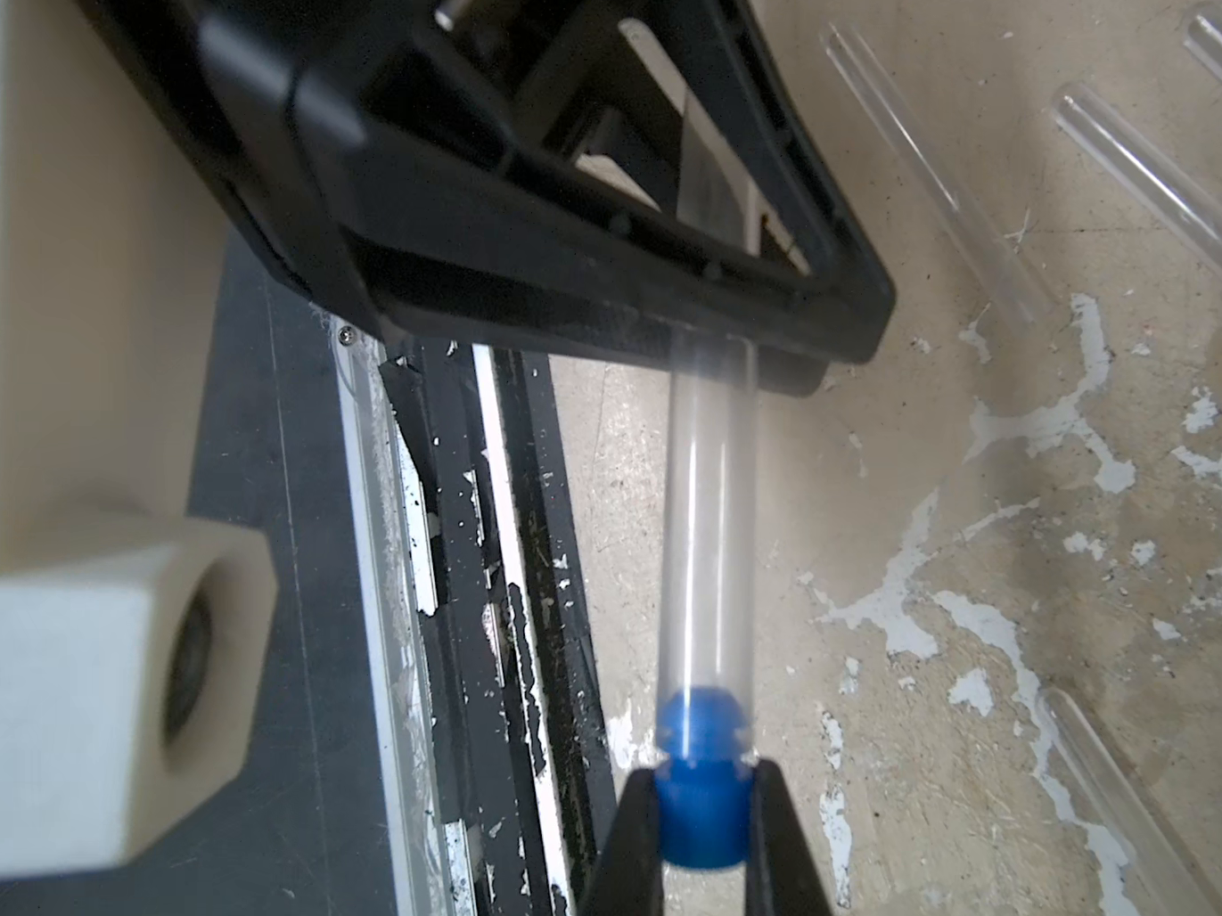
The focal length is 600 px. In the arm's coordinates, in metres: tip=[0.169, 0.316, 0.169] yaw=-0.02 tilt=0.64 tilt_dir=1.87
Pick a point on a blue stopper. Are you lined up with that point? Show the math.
Blue stopper: at (702, 795)
Going straight down, the gripper lands at: (697, 800)
Offset right in the picture ≈ 0.004 m
Offset up in the picture ≈ 0.005 m
Picture right, in the arm's axes = (cos(yaw), sin(yaw)) = (cos(-0.02), sin(-0.02)) = (1.000, -0.020)
Picture up, in the arm's axes = (-sin(yaw), cos(yaw)) = (0.020, 1.000)
Move = offset right × picture right + offset up × picture up = 0.004 × (1.000, -0.020) + 0.005 × (0.020, 1.000) = (0.004, 0.005) m
Goal = tip + move = (0.169, 0.316) + (0.004, 0.005) = (0.173, 0.321) m
Length of the move = √(0.004² + 0.005²) = 0.006 m
Lined up (within 0.02 m)? 0.006 < 0.02, so yes
